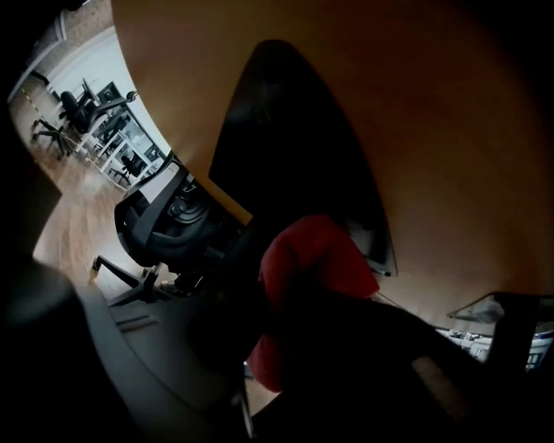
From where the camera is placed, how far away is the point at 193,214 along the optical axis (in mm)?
441

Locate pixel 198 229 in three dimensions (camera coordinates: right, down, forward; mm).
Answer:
(-257, 28, 395)

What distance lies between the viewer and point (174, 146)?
17.8cm

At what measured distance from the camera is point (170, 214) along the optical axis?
1.320 feet

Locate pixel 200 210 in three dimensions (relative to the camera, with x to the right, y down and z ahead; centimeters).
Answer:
(-28.2, -3.9, 44.4)

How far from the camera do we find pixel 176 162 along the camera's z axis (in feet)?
1.289

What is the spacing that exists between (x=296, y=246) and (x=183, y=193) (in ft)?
1.585

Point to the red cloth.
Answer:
(316,259)

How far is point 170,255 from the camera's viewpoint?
0.334 metres

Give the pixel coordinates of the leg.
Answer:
[284, 146]

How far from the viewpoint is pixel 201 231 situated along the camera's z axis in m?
0.398

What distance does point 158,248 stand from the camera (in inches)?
12.52

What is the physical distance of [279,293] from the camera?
9.3 centimetres
